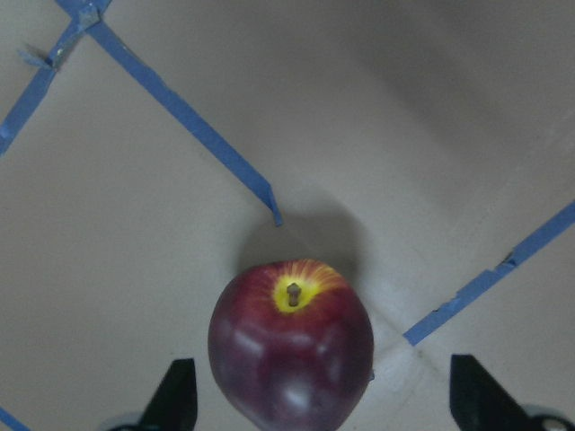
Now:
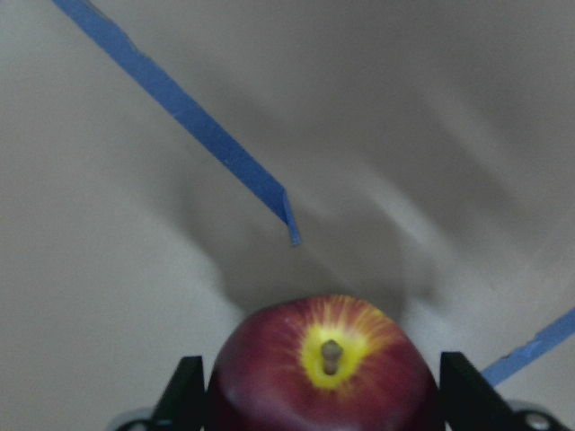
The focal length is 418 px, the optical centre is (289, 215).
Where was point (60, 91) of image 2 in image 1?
[111, 115]
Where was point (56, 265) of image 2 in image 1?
[102, 242]
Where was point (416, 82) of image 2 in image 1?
[359, 109]
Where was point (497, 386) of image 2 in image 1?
[431, 333]
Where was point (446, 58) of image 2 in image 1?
[380, 94]
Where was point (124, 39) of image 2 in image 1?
[158, 80]
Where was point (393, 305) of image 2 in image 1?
[351, 271]
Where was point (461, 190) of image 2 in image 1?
[394, 185]
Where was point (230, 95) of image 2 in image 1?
[231, 118]
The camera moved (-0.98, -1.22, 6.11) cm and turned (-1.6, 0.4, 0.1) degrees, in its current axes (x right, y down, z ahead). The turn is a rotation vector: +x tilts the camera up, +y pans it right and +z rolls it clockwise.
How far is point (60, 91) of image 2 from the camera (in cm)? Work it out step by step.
Same point in image 1: (111, 115)
Lens distortion: small
With the camera's turn undone = (111, 115) rotated by (1.6, -0.4, -0.1) degrees = (106, 103)
Disparity in x = 106 - 60 = 46 px
Pixels from centre = 106 - 289 = -183 px
Depth = (focal length · move right - pixels from centre · move ahead) / disparity = (418 · (-0.98) - (-183) · 6.11) / 46 = (-409.64 - (-1118.13)) / 46 = 708.49 / 46 = 15.4 cm
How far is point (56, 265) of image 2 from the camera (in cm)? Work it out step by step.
Same point in image 1: (102, 242)
Lens distortion: small
With the camera's turn undone = (102, 242) rotated by (1.6, -0.4, -0.1) degrees = (99, 231)
Disparity in x = 99 - 56 = 43 px
Pixels from centre = 99 - 289 = -190 px
Depth = (focal length · move right - pixels from centre · move ahead) / disparity = (418 · (-0.98) - (-190) · 6.11) / 43 = (-409.64 - (-1160.9)) / 43 = 751.26 / 43 = 17.5 cm
